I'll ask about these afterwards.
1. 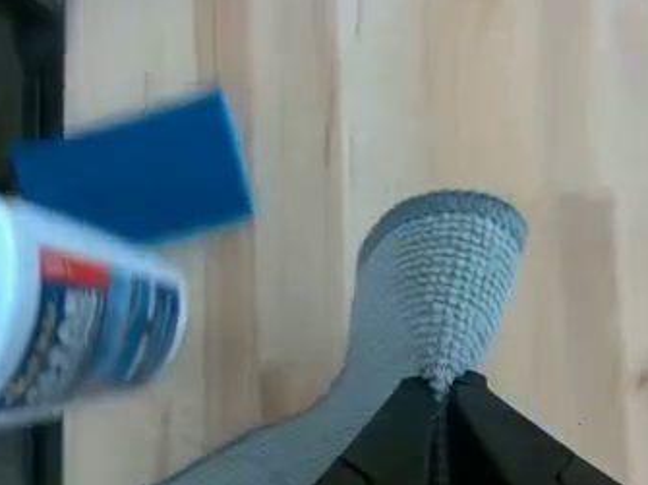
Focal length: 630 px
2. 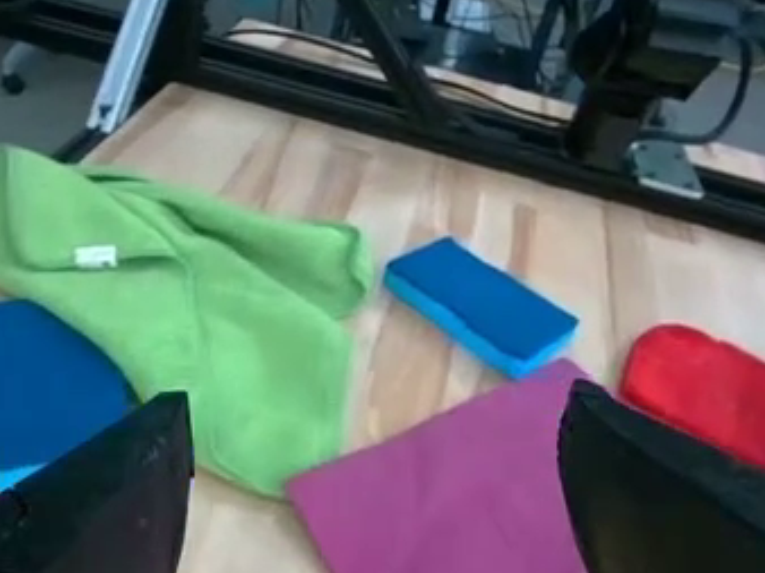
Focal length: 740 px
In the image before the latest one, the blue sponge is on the left.
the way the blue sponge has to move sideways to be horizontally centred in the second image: left.
